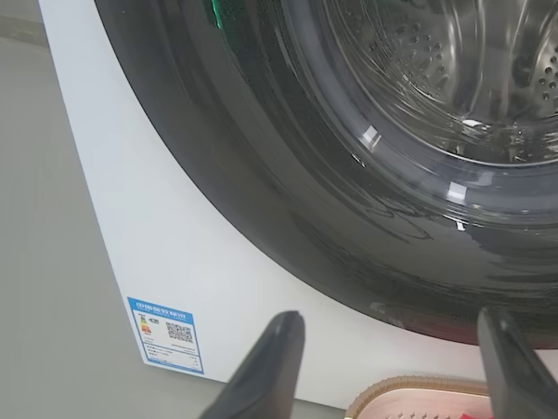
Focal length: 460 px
Along the optical axis, what's the offset from point (488, 275) to point (454, 375)?
A: 0.101 metres B: 0.062 metres C: 0.164 metres
-> A: 0.101 metres
Give me the range from the camera to point (427, 292).
A: 0.192 metres B: 0.338 metres
-> B: 0.338 metres
Depth reading at point (414, 166)?
A: 0.172 metres B: 0.343 metres
-> B: 0.343 metres
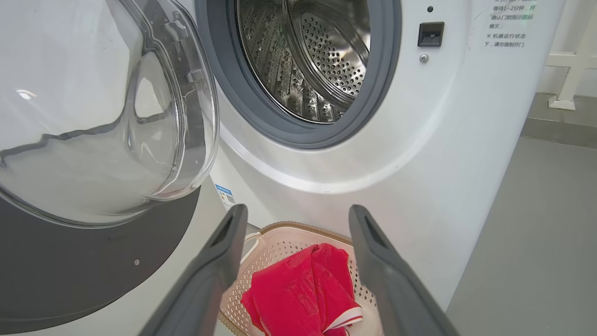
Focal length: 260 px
Along the optical axis, what's the offset from point (337, 132) to point (209, 203)?
A: 0.501 metres B: 0.269 metres C: 0.078 metres D: 0.145 metres
-> A: 0.501 metres
Give me the range from the camera to point (536, 6).
A: 0.137 metres B: 0.221 metres
-> B: 0.221 metres
Depth reading at point (542, 137)?
A: 0.672 metres B: 0.962 metres
-> B: 0.962 metres
